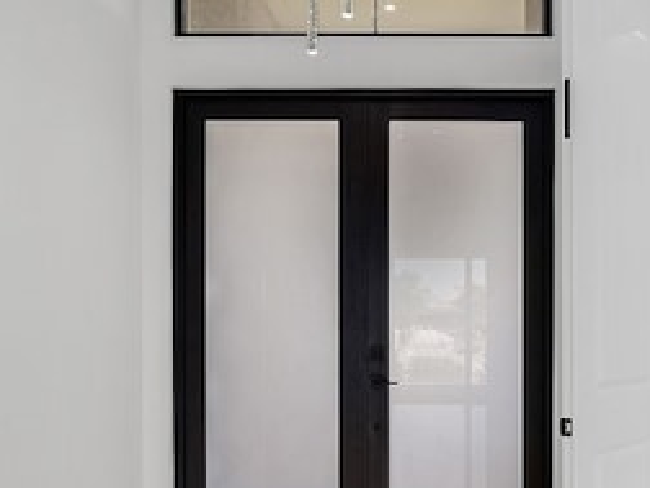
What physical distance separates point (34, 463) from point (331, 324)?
5.41ft

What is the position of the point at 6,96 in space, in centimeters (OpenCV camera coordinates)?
(-101, -47, 330)

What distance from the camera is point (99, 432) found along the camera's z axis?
4040 mm

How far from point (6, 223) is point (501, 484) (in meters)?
2.53

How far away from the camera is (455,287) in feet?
14.9

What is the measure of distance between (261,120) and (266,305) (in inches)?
35.8

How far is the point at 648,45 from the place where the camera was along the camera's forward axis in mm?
3266

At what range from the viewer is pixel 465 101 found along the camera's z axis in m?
4.60

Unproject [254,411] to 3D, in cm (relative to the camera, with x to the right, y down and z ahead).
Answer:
(-33, 82, 465)

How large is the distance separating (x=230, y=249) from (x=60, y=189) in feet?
3.76

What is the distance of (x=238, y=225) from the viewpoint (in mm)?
4743

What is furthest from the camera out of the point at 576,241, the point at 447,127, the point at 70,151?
the point at 447,127

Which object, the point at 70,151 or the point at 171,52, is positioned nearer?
the point at 70,151

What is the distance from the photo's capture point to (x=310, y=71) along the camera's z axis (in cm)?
469

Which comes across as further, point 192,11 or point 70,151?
point 192,11

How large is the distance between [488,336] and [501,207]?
24.9 inches

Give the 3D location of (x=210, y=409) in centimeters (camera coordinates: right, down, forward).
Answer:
(-55, 81, 469)

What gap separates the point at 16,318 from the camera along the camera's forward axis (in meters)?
3.29

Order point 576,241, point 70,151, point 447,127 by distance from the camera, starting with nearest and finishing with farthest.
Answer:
point 576,241 → point 70,151 → point 447,127

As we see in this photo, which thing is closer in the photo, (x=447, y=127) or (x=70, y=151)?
(x=70, y=151)

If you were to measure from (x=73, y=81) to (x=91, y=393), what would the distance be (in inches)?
48.7

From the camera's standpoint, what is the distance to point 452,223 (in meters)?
4.56

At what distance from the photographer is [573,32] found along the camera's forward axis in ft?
9.28
